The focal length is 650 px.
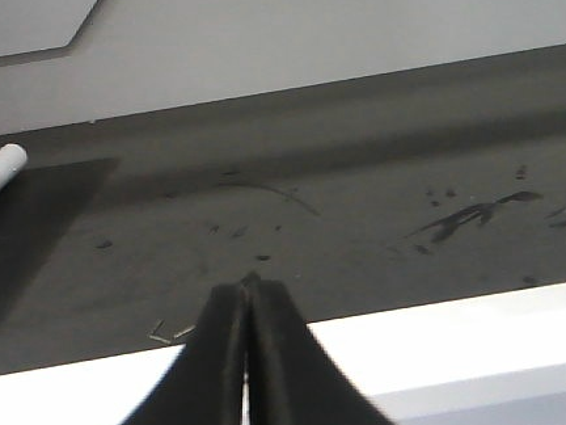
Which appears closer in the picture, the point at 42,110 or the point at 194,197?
the point at 194,197

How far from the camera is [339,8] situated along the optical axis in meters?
1.01

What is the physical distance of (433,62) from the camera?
107.1 centimetres

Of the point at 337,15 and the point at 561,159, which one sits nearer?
the point at 561,159

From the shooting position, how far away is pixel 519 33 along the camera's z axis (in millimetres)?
1070

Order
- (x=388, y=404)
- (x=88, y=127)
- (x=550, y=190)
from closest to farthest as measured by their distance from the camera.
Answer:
(x=388, y=404) < (x=550, y=190) < (x=88, y=127)

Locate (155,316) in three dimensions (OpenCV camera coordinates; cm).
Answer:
(-9.1, 7.4, 46.2)

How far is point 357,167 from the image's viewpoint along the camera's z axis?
2.241ft

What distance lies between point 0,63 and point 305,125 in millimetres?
507

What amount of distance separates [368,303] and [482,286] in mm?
77

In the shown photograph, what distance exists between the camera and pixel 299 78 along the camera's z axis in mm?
1056

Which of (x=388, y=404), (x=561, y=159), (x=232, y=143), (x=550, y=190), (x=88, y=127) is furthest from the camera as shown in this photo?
(x=88, y=127)

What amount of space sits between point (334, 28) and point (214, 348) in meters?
0.99

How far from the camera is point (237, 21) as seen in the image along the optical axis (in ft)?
3.29

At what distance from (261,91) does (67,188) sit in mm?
417

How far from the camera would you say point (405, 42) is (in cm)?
105.2

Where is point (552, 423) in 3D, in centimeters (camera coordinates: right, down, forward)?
(14.9, 11.6, 37.9)

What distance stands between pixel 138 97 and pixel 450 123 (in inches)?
20.23

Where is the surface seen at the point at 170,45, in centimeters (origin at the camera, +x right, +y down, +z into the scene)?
(-17.9, -26.7, 100.7)

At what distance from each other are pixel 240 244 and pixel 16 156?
389 mm

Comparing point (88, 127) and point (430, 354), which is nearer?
point (430, 354)

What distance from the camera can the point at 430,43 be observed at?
3.471 ft

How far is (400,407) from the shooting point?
352 mm
